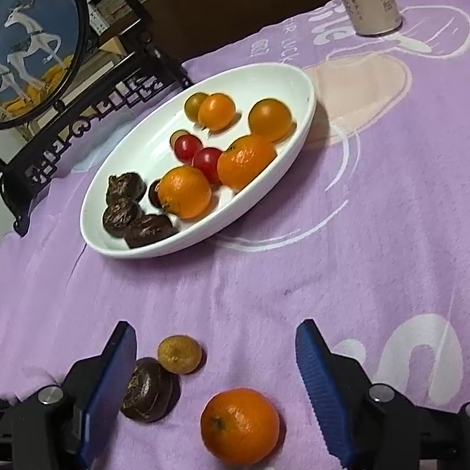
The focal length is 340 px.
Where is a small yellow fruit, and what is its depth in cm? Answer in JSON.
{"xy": [179, 354], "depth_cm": 18.7}
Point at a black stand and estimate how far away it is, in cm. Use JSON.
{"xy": [0, 40], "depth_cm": 37.4}
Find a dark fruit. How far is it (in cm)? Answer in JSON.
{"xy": [147, 389], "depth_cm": 18.0}
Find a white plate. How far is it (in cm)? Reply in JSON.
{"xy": [294, 83], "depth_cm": 28.7}
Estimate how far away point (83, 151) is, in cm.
56.6
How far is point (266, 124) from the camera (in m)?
0.259
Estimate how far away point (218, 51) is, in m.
0.538
